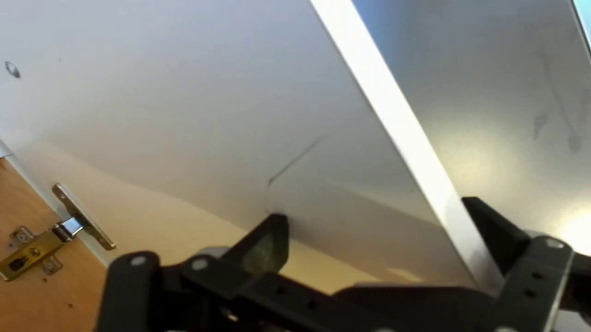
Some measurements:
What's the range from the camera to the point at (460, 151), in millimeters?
approximately 338 mm
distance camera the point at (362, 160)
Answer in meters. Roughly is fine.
approximately 0.10 m
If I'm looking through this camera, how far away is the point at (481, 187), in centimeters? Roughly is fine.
approximately 35 cm
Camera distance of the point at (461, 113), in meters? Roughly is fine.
approximately 0.33 m
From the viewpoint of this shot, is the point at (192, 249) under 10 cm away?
nope
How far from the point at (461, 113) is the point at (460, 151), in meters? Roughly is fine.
approximately 0.04 m
